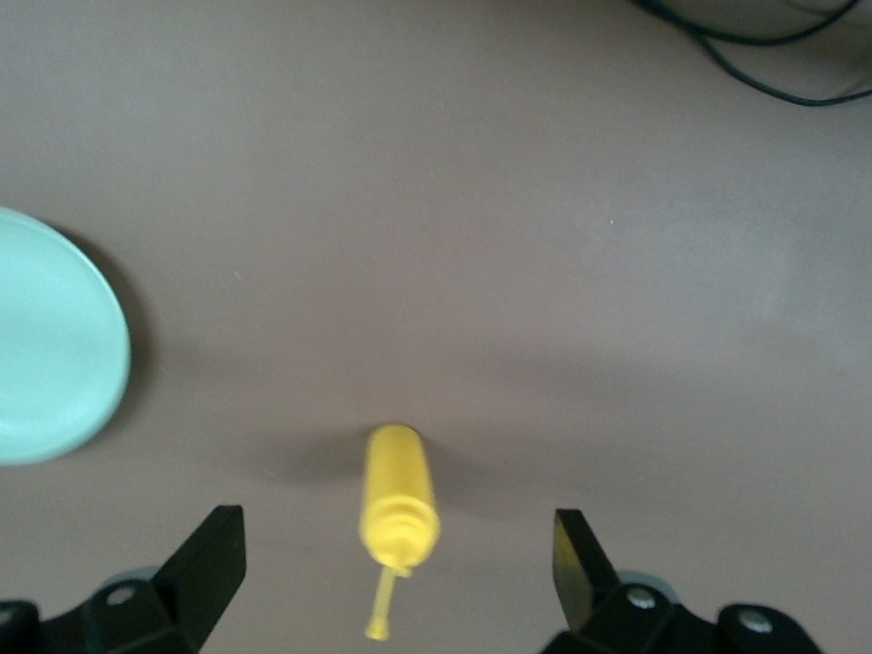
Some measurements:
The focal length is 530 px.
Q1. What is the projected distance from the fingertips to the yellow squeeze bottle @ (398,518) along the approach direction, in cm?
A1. Approx. 15.4 centimeters.

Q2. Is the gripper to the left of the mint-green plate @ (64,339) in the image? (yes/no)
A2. No.

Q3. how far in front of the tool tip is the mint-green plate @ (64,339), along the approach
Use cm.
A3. 26.7 centimeters along the approach axis.

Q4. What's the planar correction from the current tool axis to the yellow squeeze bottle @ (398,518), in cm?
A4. It's 1.3 centimeters left and 7.5 centimeters down in the gripper's frame.

